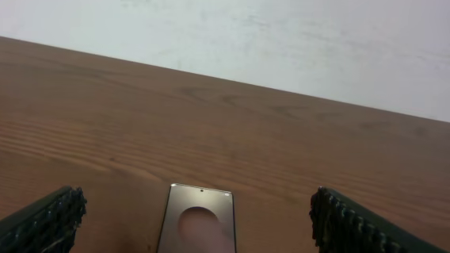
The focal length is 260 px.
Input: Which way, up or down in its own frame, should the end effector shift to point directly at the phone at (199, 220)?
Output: Down.
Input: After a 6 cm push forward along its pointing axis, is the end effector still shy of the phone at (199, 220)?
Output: Yes.
